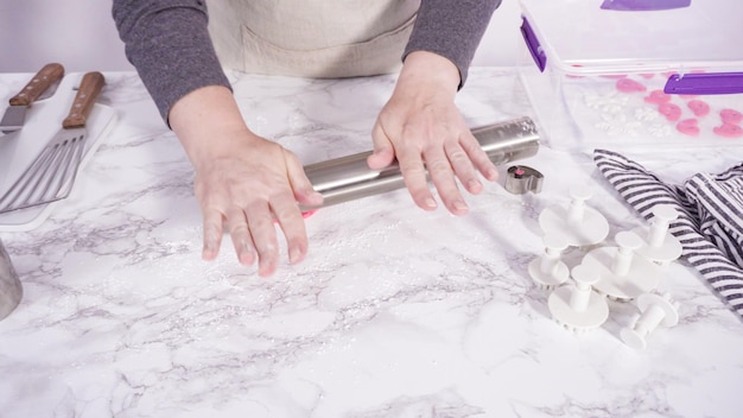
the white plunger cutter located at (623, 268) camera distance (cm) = 96.5
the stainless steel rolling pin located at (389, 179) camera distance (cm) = 105.7
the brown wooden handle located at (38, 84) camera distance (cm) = 126.3
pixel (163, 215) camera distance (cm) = 108.2
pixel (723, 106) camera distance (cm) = 119.9
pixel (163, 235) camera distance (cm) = 105.1
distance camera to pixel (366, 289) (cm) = 98.2
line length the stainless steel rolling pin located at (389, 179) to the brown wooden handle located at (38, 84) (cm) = 50.8
